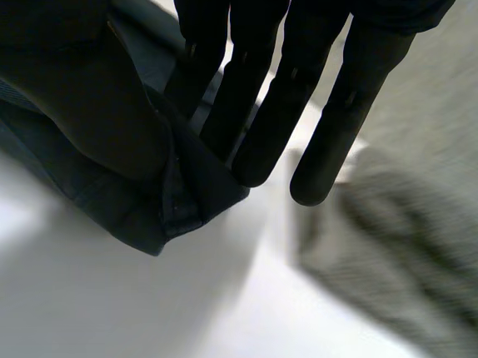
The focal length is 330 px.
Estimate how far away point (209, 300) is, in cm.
16.5
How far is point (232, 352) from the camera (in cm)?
15.1
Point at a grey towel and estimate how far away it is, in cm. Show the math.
Pixel: (390, 241)
Edges: (371, 315), (452, 192)
Apparent size = √((452 - 371)² + (315 - 192)²) = 147 px
True size ≈ 9.9 cm
Distance = focal length · true size / apparent size = 330 · 9.9 / 147 = 22.2 cm
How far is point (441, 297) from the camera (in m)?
0.231
